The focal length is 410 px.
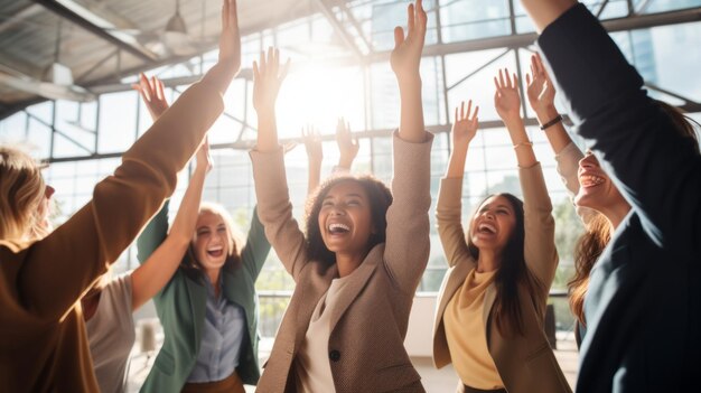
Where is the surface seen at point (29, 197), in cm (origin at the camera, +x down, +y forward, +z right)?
(0, 70, -55)

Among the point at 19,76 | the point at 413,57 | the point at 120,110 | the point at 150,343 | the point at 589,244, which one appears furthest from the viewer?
the point at 120,110

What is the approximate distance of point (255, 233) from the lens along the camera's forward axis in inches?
80.8

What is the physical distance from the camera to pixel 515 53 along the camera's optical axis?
612 centimetres

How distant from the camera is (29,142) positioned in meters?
0.84

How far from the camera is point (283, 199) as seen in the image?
1521 millimetres

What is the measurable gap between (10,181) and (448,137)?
5869 millimetres

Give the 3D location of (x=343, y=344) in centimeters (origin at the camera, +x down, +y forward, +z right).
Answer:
(42, 117, -2)

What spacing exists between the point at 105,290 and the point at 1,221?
0.89m

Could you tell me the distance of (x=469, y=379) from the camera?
64.6 inches

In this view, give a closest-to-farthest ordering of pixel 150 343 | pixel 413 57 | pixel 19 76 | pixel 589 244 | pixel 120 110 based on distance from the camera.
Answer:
pixel 413 57 < pixel 589 244 < pixel 19 76 < pixel 150 343 < pixel 120 110

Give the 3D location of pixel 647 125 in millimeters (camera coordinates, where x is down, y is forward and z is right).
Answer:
(-84, 494, 356)

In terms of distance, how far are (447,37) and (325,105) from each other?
7.21ft

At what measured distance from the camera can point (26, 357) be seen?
587 millimetres

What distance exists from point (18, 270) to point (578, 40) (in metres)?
0.77

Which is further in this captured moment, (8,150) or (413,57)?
(413,57)

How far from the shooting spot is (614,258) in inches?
28.3

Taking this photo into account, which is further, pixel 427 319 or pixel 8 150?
pixel 427 319

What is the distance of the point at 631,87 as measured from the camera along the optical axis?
19.7 inches

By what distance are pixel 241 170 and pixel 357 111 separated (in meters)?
3.64

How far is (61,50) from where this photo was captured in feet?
23.5

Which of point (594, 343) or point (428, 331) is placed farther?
point (428, 331)

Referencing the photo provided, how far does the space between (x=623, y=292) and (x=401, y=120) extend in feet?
2.40
